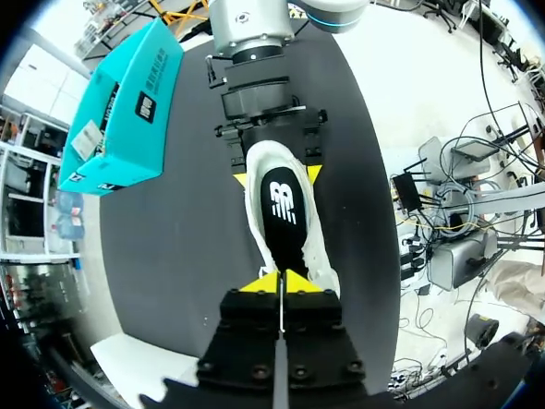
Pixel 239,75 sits 17 centimetres from the camera.
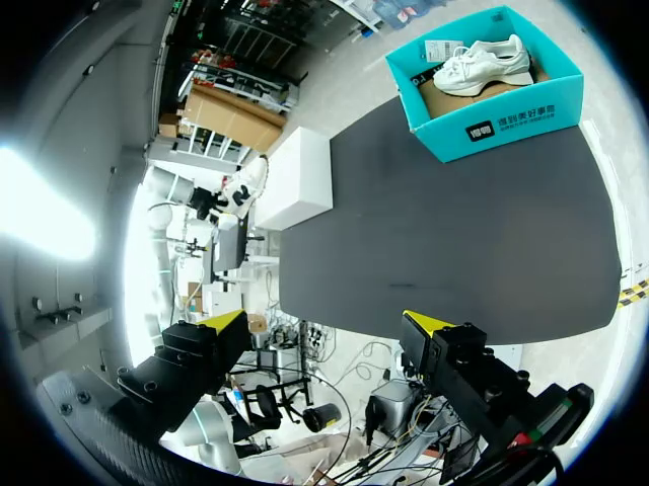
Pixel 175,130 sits 335 centimetres from the camera.
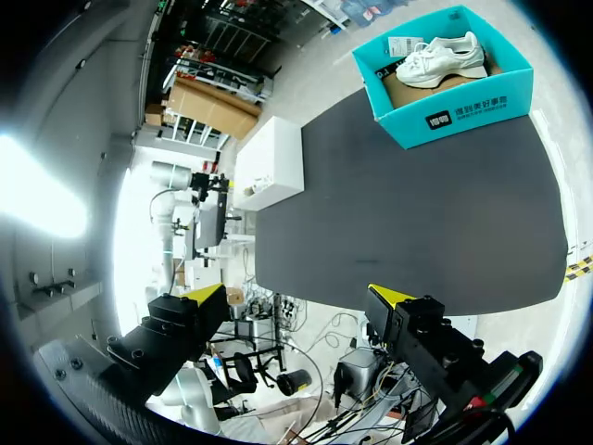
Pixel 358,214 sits 54 centimetres from the camera.
